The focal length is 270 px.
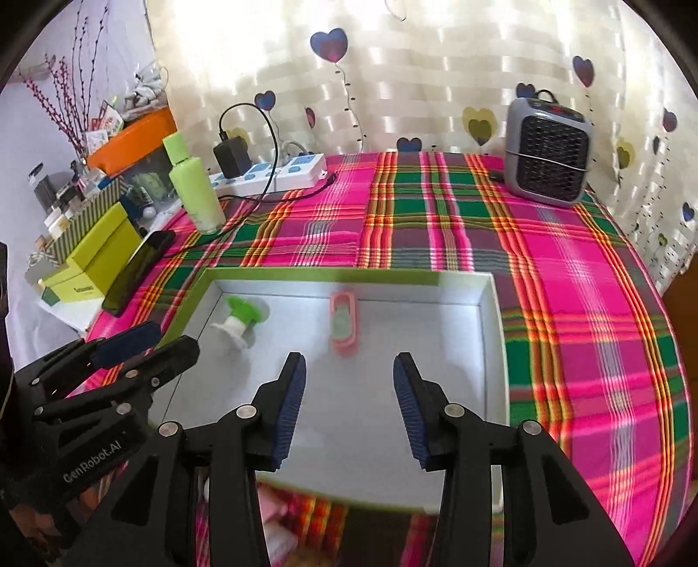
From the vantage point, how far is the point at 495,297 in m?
0.152

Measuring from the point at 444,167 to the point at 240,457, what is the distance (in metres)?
0.409

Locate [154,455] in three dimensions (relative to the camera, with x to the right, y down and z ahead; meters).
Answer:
(-0.053, 0.045, 0.049)

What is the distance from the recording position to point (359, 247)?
0.254 m

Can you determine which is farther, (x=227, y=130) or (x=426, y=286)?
(x=227, y=130)

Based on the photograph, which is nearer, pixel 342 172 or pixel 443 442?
pixel 443 442

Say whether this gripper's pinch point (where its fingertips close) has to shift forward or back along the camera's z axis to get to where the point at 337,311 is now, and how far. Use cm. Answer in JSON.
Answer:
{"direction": "forward", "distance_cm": 5.4}

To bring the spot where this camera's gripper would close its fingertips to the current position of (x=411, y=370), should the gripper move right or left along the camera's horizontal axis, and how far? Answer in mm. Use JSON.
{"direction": "right", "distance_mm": 25}

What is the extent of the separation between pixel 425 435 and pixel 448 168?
14.92 inches

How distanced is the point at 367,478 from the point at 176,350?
0.130m

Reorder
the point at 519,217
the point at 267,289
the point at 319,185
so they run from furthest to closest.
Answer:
the point at 319,185, the point at 519,217, the point at 267,289

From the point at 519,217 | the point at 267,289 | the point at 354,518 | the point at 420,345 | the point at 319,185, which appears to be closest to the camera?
the point at 354,518

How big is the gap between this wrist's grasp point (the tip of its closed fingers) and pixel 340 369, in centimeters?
5.2

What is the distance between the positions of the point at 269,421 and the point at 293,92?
52.2 centimetres

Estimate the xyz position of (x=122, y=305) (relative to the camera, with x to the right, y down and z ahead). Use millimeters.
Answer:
(-303, 16, 269)

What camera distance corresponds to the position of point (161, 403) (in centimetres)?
17.4

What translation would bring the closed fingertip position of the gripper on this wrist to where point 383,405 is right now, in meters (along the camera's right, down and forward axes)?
(0.021, 0.034, 0.027)

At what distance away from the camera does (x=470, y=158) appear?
365mm

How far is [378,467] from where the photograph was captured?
132 mm

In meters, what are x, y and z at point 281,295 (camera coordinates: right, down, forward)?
(-0.057, 0.002, 0.228)

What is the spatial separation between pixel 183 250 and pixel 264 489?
0.319 metres

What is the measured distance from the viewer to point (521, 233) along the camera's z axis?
233 millimetres

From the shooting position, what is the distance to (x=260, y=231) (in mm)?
303

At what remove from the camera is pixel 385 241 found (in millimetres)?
253

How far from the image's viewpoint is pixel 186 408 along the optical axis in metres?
0.172

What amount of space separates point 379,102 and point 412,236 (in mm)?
288

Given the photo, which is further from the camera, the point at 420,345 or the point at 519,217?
the point at 519,217
